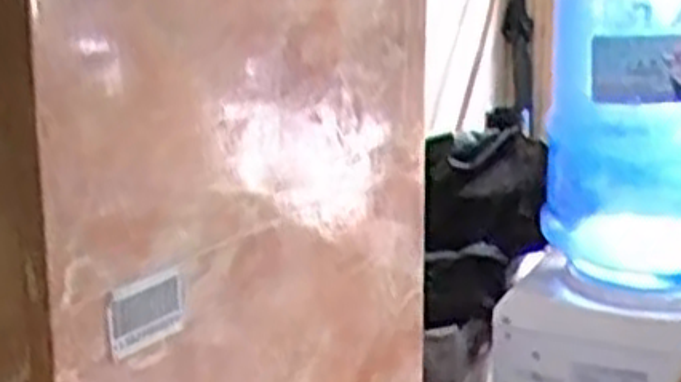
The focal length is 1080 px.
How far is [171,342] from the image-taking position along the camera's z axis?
61.8cm

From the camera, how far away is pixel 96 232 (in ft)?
1.810

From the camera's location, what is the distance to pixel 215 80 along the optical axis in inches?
25.19

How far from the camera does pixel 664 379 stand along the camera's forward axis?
1.194m

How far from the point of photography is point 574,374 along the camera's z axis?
125.6cm

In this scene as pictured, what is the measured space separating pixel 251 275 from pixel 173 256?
0.261 feet

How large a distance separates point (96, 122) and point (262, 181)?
0.148m

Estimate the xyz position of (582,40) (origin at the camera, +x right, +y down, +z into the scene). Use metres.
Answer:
(0.300, -0.186, 1.342)

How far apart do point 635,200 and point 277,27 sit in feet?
2.370

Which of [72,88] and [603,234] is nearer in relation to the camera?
[72,88]

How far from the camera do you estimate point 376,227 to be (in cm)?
81.8

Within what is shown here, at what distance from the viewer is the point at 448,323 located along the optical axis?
1.251 m

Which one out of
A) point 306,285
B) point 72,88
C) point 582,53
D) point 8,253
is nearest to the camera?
point 72,88

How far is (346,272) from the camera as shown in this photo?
0.785 metres

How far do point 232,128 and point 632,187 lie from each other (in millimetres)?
756

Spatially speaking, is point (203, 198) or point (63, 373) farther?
point (203, 198)

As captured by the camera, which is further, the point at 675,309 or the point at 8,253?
the point at 675,309

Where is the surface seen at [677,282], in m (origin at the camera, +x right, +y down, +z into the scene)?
(0.378, 0.102, 1.228)

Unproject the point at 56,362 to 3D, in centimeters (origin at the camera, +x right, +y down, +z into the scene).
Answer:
(-14.3, 8.6, 54.8)

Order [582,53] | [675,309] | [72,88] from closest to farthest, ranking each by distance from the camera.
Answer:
[72,88] → [675,309] → [582,53]

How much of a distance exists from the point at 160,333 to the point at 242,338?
0.258ft

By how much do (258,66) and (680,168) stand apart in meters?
0.754

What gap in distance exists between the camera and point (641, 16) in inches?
53.65
